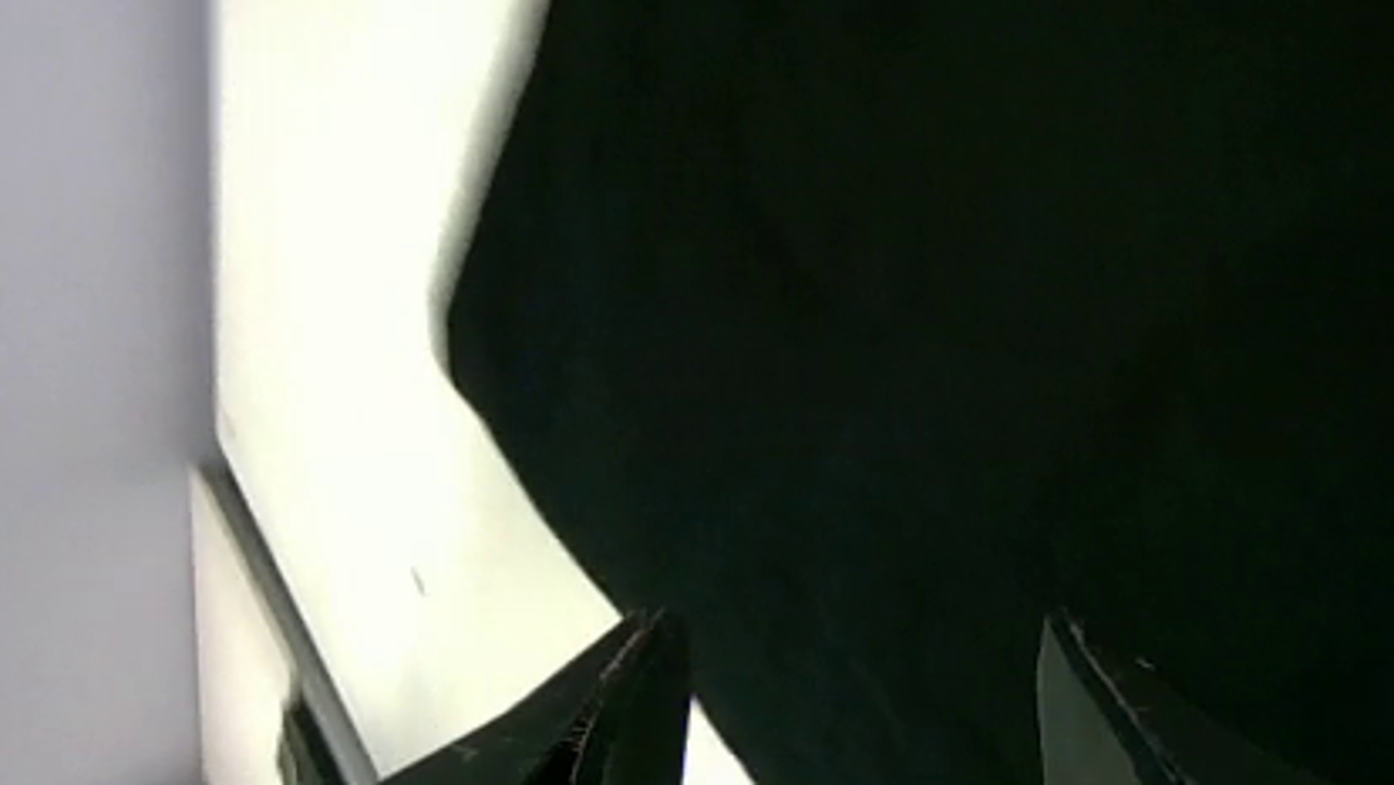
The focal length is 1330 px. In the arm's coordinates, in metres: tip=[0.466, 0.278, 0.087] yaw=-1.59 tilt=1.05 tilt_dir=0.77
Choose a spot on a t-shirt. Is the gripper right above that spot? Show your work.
T-shirt: at (1254, 156)
Going straight down, the gripper lands at: (1234, 535)
Error right in the picture ~ 0.001 m
Error up in the picture ~ 0.054 m
Picture right, in the arm's axes = (cos(yaw), sin(yaw)) = (cos(-1.59), sin(-1.59)) = (-0.019, -1.000)
Picture up, in the arm's axes = (-sin(yaw), cos(yaw)) = (1.000, -0.019)
Move = error right * picture right + error up * picture up = 0.001 * (-0.019, -1.000) + 0.054 * (1.000, -0.019) = (0.054, -0.002) m
New position = tip + move = (0.466, 0.278) + (0.054, -0.002) = (0.520, 0.276) m
Length of the move = sqrt(0.054**2 + (-0.002)**2) = 0.054 m
Lined up (within 0.02 m)? 0.054 >= 0.02, so no
